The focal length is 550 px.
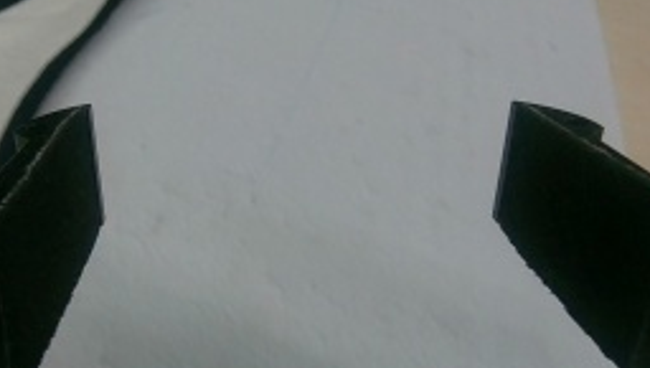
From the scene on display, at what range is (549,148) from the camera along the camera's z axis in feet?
0.306

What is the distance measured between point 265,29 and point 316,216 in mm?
103

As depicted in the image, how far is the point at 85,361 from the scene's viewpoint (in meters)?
0.128

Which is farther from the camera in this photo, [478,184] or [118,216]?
[478,184]

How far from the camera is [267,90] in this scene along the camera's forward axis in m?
0.208

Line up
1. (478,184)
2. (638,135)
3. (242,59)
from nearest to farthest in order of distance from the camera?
(478,184) → (242,59) → (638,135)

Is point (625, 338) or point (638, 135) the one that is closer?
point (625, 338)

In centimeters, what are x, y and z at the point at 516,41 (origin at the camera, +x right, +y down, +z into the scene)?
(8.7, -6.6, 26.5)

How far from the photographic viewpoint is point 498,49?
258 mm

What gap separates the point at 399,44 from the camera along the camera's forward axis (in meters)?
0.247

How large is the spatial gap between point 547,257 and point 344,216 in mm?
84

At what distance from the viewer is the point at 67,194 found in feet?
0.281

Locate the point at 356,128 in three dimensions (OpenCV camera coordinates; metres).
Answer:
(0.011, -0.020, 0.203)

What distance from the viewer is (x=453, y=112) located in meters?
0.220

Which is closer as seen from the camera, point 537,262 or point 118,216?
point 537,262

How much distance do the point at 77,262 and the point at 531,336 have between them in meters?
0.122

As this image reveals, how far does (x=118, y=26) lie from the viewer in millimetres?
217

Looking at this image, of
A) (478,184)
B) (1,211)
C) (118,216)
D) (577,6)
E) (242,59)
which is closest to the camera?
(1,211)

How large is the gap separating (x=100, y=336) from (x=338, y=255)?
0.227ft

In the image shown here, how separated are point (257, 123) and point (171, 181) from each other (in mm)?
41

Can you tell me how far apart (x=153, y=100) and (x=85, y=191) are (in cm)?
10.5

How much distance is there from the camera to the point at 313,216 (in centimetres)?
17.2

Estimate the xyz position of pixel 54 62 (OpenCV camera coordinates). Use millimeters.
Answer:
(-102, -46, 195)
